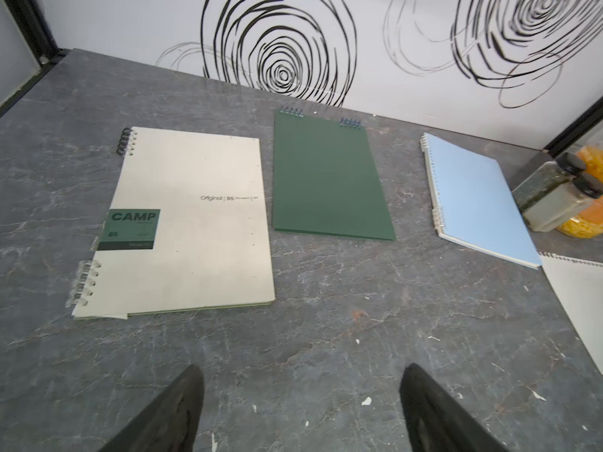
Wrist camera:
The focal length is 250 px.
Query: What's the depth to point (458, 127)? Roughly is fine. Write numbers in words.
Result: sixty-five centimetres
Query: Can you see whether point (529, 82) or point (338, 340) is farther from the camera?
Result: point (529, 82)
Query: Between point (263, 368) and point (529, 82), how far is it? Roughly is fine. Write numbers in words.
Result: seventy-eight centimetres
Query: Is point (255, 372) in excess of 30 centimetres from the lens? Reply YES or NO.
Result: NO
